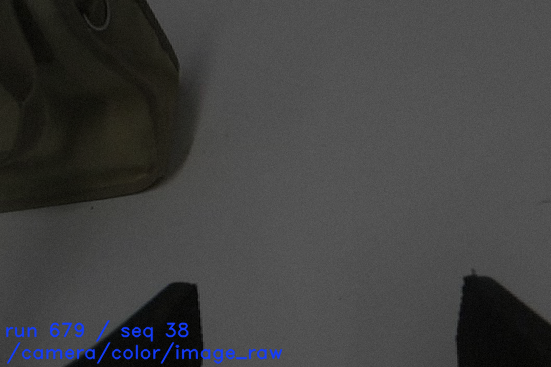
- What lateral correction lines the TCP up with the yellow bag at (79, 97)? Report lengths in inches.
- Left: 7 in
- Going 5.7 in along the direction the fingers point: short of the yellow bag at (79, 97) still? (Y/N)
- Y
